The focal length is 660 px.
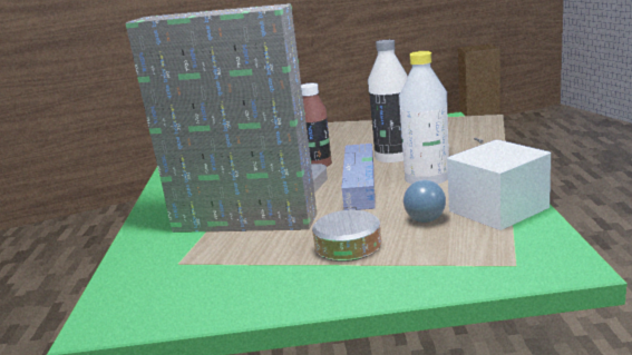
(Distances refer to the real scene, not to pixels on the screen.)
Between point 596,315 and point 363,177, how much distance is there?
1.32 m

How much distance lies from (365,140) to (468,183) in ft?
1.38

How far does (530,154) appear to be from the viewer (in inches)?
33.18

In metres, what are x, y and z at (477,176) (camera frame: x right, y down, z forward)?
(0.206, -0.002, 0.828)

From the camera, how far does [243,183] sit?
88.5 centimetres

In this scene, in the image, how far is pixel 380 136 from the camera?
110.5 cm

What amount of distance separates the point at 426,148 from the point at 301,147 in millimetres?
213

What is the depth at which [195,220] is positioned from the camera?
922 millimetres

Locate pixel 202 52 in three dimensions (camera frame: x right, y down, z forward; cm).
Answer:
(-14.1, -15.5, 83.2)

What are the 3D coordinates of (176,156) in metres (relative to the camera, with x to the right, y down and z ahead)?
(-0.187, -0.028, 0.891)

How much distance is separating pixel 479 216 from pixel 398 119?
295 millimetres

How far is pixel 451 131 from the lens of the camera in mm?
1237

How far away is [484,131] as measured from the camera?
1.21 meters

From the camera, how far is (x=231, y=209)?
0.90m

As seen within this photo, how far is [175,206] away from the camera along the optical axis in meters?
0.92

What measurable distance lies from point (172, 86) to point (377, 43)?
0.37 metres

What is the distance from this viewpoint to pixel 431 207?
83.9 cm
